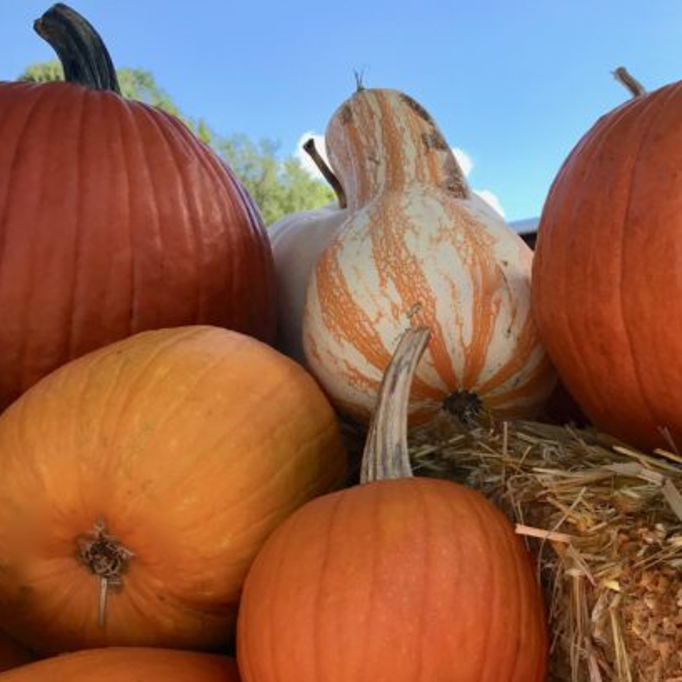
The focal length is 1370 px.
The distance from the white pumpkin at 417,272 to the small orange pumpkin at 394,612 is 310mm.
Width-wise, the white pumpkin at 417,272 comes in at 165mm.
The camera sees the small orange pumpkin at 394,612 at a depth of 740mm.
